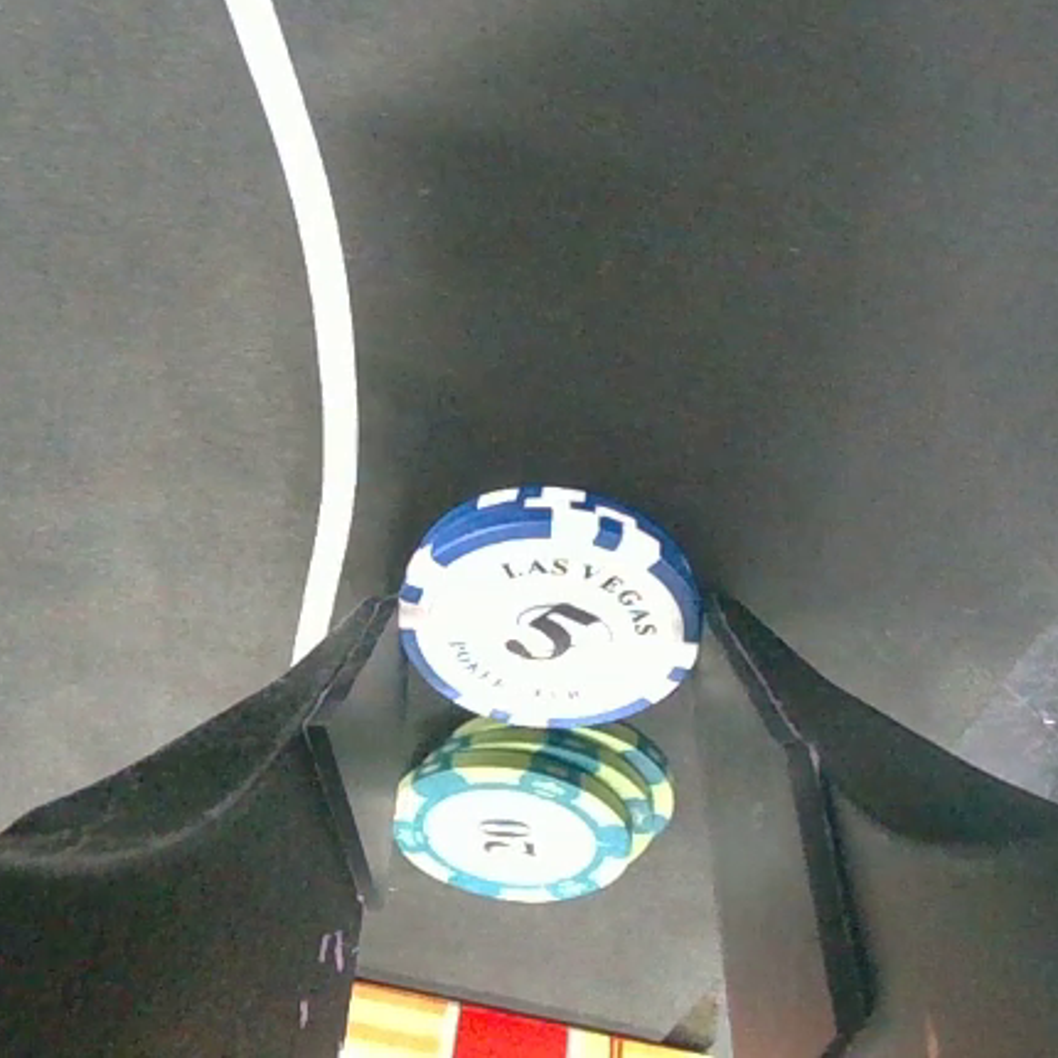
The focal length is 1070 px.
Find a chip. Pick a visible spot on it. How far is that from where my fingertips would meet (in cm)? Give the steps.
Where the fingertips would meet: pixel (554, 615), depth ≈ 14.9 cm
Chip: pixel (547, 596), depth ≈ 13.7 cm
Forward = object depth - fingertip depth = 13.7 - 14.9 = -1.2 cm
Right of the fingertips ≈ -0.1 cm
Down from the fingertips ≈ -0.4 cm
Straight-line distance = sqrt(forward^2 + right^2 + down^2) = sqrt((-1.2)^2 + (-0.1)^2 + (-0.4)^2) = 1.3 cm
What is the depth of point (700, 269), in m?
0.116
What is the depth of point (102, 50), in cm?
10.7
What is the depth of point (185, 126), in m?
0.112
